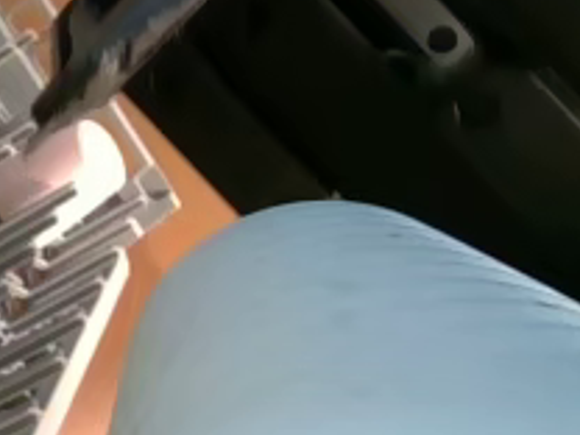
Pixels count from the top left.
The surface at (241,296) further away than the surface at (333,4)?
no
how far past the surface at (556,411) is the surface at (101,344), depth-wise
694 millimeters
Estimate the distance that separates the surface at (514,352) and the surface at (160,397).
37 millimeters
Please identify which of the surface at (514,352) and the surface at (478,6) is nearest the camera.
the surface at (514,352)
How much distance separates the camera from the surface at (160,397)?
100 millimeters
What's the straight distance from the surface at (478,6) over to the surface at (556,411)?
135 millimeters
